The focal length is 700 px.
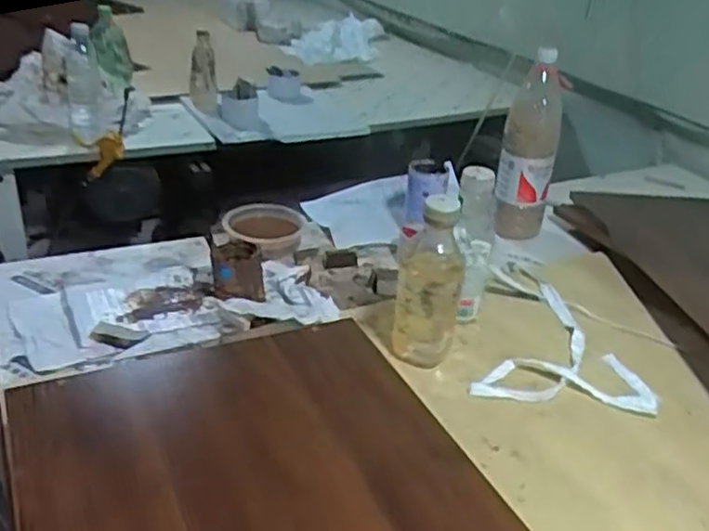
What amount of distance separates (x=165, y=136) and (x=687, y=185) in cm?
104.6

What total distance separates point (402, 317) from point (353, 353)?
0.117m

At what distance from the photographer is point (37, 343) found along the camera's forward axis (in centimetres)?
81.4

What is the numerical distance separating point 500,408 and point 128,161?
2.918 ft

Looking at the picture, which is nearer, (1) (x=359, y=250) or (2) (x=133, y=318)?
(2) (x=133, y=318)

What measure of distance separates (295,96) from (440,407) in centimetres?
111.2

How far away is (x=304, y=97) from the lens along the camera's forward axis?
1757 mm

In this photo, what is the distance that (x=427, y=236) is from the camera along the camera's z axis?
0.761 metres

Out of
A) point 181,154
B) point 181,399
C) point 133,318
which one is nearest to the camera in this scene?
point 181,399

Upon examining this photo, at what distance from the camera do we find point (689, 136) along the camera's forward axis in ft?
5.007

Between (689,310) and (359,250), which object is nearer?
(689,310)

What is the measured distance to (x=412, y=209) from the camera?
120.2 cm

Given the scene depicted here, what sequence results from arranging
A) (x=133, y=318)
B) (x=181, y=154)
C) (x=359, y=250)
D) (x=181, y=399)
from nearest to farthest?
(x=181, y=399) < (x=133, y=318) < (x=359, y=250) < (x=181, y=154)

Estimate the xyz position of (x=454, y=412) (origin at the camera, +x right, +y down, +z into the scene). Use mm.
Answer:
(112, 165, 780)

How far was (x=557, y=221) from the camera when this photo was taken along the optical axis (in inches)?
48.64

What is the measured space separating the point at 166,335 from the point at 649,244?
29.17 inches

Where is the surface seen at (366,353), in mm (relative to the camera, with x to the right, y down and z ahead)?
(13, 91, 723)

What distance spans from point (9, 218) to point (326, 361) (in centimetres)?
86.6

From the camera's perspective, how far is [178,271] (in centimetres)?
97.8

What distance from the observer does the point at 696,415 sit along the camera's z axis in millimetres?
828

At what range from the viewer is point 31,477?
544 mm

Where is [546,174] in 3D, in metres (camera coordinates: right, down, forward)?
(0.318, -0.151, 1.151)

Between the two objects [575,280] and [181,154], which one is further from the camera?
[181,154]
